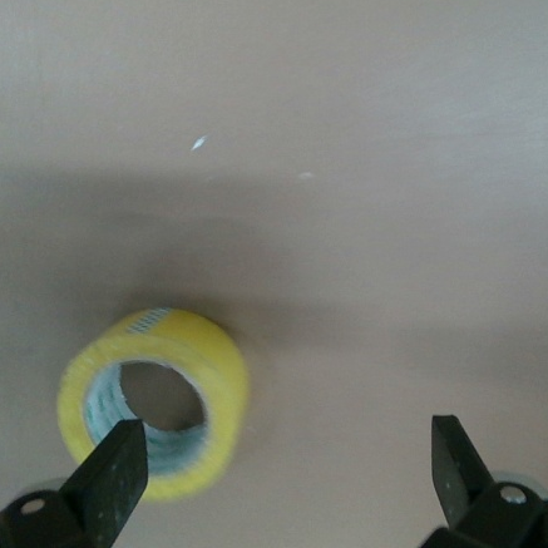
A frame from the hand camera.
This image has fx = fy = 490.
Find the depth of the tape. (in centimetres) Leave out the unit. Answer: 29.7
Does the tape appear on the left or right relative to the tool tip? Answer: left
